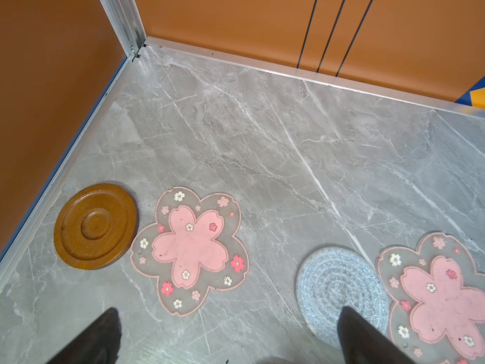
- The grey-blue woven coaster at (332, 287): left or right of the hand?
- Right.
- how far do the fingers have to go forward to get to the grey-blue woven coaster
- 130mm.
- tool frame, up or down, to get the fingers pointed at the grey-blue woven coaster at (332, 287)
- Down.
